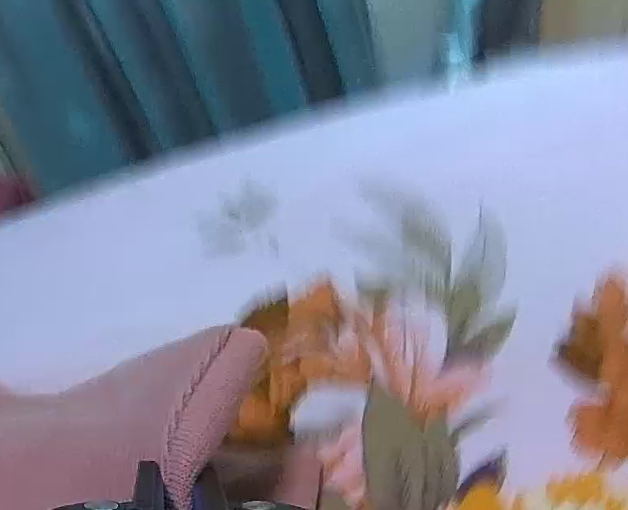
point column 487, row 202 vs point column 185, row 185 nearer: Point column 487, row 202.
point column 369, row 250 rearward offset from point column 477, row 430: 9.6 cm.
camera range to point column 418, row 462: 20.6 cm.
